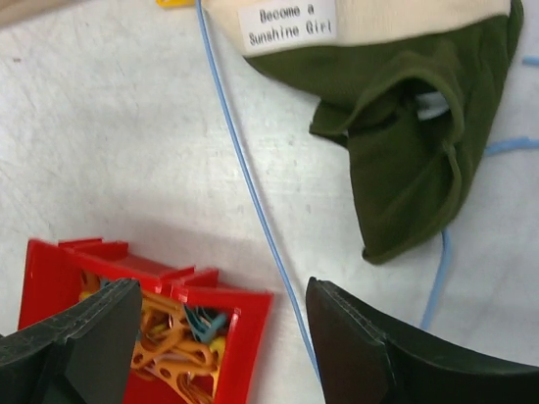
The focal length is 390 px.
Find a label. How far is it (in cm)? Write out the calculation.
Position in the image: (282, 24)
Edge pixels: (241, 31), (335, 16)
Size in pixels = √((335 − 241)² + (31 − 16)²) = 95 px
True size ≈ 6.1 cm
Distance = focal length × true size / size in pixels = 390 × 6.1 / 95 = 25.0 cm
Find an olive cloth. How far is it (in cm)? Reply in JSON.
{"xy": [414, 162], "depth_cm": 22.3}
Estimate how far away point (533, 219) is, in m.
0.233
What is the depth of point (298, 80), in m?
0.251
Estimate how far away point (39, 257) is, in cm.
29.0
